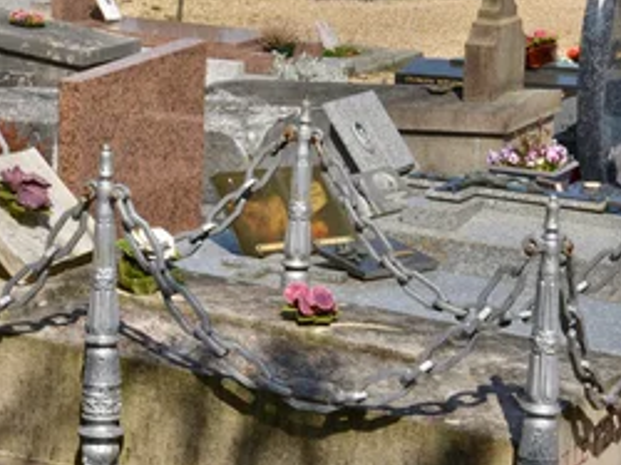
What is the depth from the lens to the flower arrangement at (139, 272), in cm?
753.9
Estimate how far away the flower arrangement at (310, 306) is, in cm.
729.3
